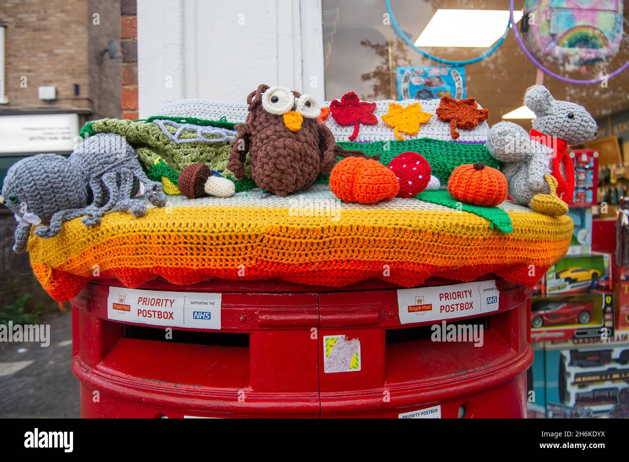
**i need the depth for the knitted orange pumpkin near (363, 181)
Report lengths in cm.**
73.1 cm

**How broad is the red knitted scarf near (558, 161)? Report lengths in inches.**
1.6 in

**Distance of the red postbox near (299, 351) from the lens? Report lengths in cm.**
72.7 cm

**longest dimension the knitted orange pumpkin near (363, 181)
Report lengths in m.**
0.113 m

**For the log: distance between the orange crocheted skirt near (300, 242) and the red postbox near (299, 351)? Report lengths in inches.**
7.0 in

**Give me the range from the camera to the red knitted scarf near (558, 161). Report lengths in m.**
0.927 m

